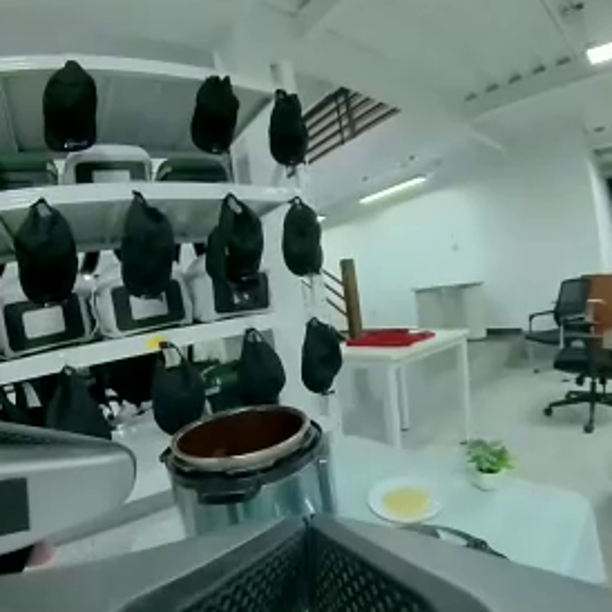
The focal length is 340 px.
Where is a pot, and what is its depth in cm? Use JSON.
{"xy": [244, 465], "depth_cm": 41.6}
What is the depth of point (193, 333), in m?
0.94
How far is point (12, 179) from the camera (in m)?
0.78
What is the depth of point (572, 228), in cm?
322.9
